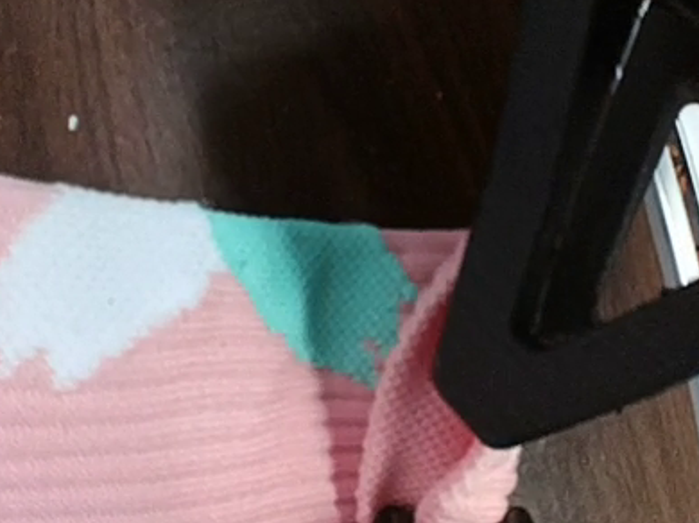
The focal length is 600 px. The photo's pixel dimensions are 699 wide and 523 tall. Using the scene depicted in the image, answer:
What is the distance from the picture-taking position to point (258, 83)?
100mm

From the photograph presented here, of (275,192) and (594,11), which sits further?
(275,192)

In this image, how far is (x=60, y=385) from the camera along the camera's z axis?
7.8 cm

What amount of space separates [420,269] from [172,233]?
0.130ft

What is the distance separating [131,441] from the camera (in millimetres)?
82

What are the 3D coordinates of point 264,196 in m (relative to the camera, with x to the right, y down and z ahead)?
(-0.014, -0.011, 0.100)

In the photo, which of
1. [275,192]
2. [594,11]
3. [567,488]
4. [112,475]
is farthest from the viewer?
[567,488]

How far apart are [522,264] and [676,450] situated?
0.107 metres

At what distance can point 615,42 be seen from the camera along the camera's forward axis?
64 millimetres

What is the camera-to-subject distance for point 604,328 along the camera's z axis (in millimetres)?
61

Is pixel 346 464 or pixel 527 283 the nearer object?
pixel 527 283

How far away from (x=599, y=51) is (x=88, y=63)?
77mm

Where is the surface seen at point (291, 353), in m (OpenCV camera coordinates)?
(-0.009, 0.014, 0.093)

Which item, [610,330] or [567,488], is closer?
[610,330]

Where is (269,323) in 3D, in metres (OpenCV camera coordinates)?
(-0.012, 0.009, 0.092)

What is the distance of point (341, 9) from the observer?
4.21 inches

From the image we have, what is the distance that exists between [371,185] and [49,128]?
5.6 cm

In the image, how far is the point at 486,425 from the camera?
0.243 feet

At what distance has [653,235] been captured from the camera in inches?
5.44

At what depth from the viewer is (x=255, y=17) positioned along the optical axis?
3.95 inches

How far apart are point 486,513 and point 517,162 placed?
0.050 meters

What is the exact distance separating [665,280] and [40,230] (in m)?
0.138

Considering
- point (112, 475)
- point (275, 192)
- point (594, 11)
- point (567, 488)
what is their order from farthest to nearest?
point (567, 488), point (275, 192), point (112, 475), point (594, 11)
